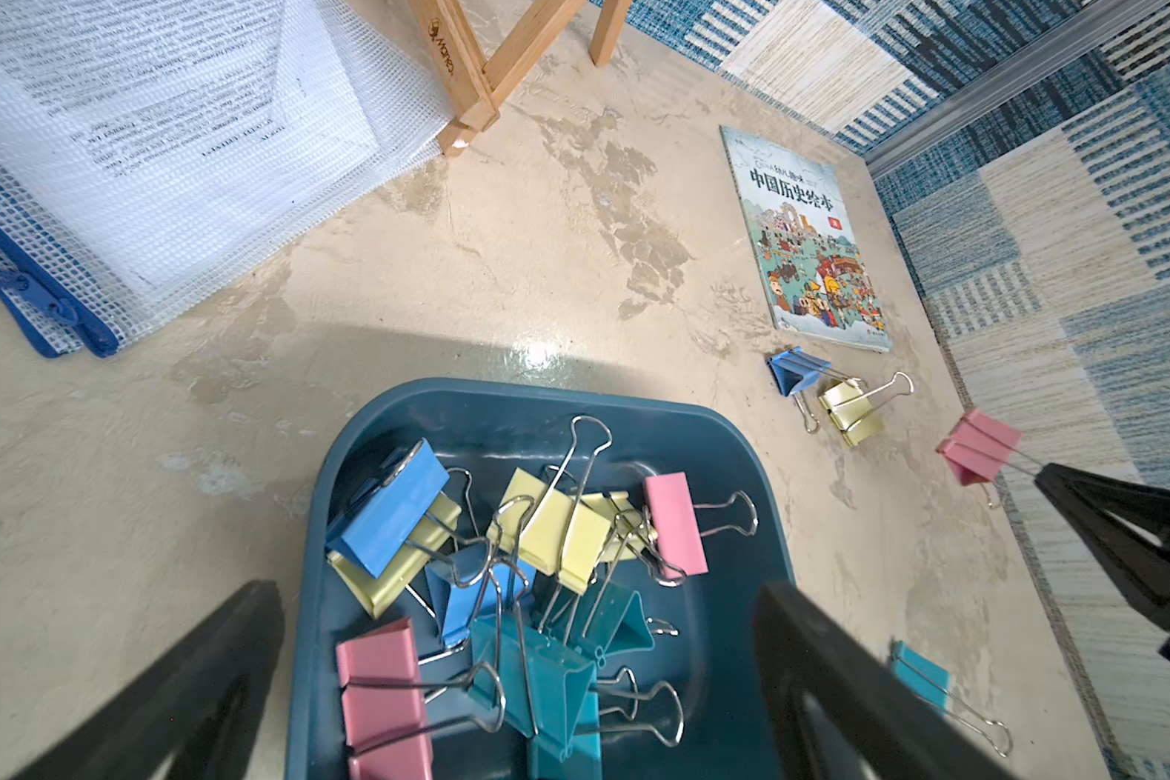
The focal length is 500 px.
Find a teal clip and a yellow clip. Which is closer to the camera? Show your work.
Teal clip: at (564, 674), depth ~ 19.9 cm
Yellow clip: at (539, 547), depth ~ 22.3 cm
Comparison: 19.9 < 22.3
Answer: teal clip
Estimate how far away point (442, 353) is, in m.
0.279
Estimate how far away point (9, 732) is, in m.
0.154
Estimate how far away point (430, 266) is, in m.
0.296
